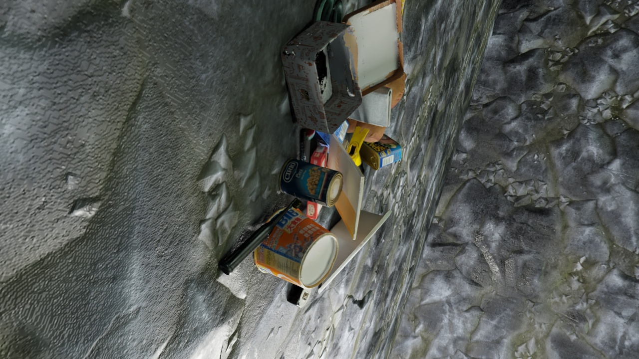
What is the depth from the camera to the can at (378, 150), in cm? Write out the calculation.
Opposite edges: (361, 159), (399, 144)
True span across the line of sight ≈ 11.2 cm
Span in the image = √((399 - 361)² + (159 - 144)²) = 41 px
Focal length ≈ 460 px
Depth = focal length × true span / span in the image = 460 × 11.2 / 41 = 125.7 cm
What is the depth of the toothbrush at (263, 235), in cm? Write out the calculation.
Opposite edges: (221, 271), (296, 198)
True span across the line of sight ≈ 19.6 cm
Span in the image = √((296 - 221)² + (271 - 198)²) = 105 px
Depth = focal length × true span / span in the image = 460 × 19.6 / 105 = 85.9 cm
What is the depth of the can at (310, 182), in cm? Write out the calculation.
Opposite edges: (280, 172), (342, 190)
True span across the line of sight ≈ 13.0 cm
Span in the image = √((342 - 280)² + (190 - 172)²) = 65 px
Depth = focal length × true span / span in the image = 460 × 13.0 / 65 = 92.0 cm
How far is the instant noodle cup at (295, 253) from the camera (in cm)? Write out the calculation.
Opposite edges: (269, 233), (328, 274)
True span across the line of sight ≈ 14.3 cm
Span in the image = √((328 - 269)² + (274 - 233)²) = 72 px
Depth = focal length × true span / span in the image = 460 × 14.3 / 72 = 91.4 cm
